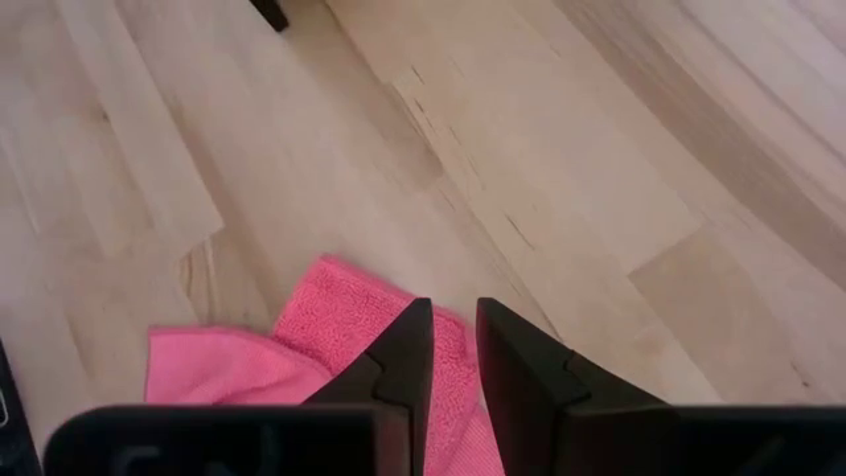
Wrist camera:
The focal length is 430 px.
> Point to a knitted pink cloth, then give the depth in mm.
(324, 345), 242 mm
